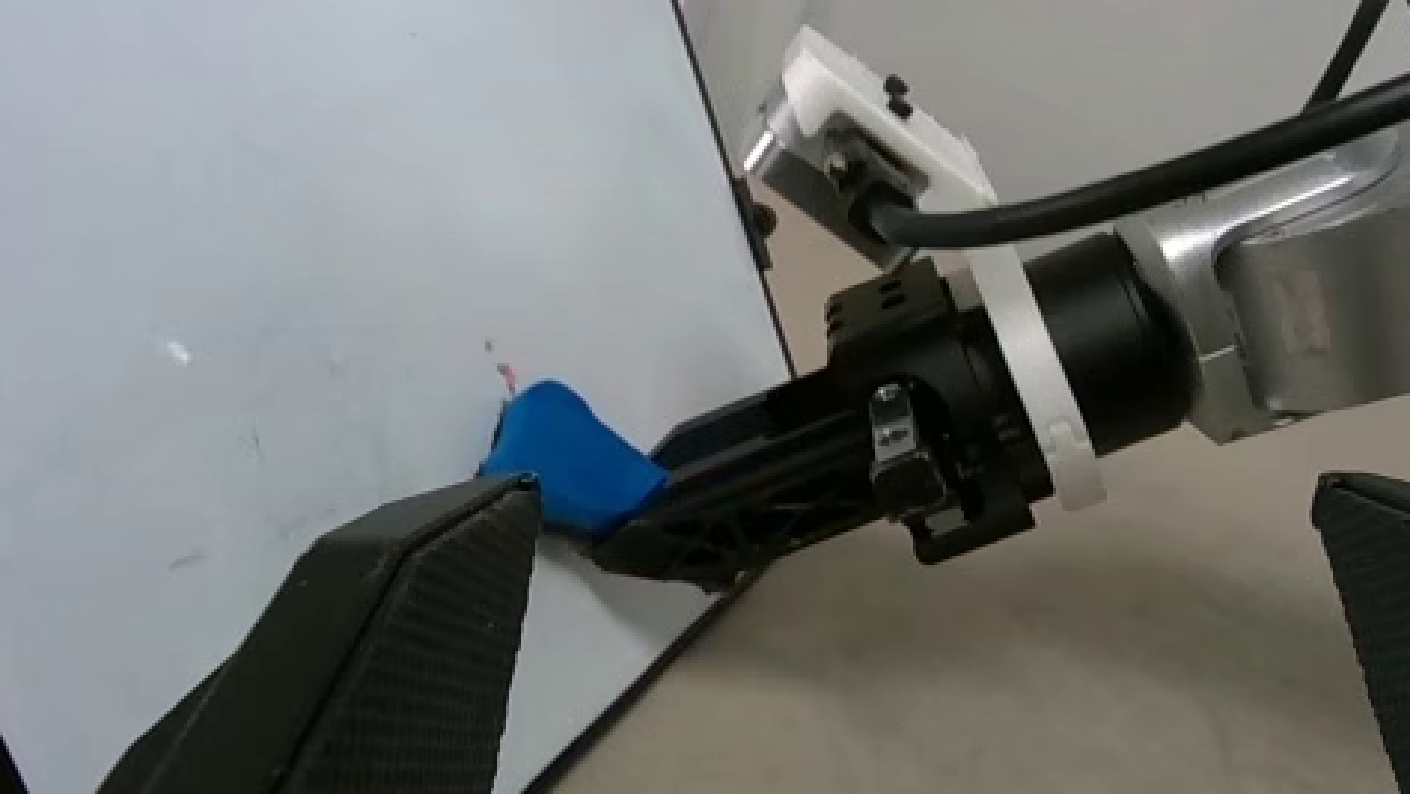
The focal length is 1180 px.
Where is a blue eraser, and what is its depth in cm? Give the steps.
Location: (551, 435)
Edge pixels: (503, 409), (623, 516)
Span in pixels = √((623 - 503)² + (516 - 409)²) = 161 px
True span ≈ 3.7 cm
Depth = focal length · true span / span in pixels = 1180 · 3.7 / 161 = 27.1 cm
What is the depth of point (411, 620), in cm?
7.4
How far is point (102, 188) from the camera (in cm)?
19.8
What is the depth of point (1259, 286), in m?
0.242
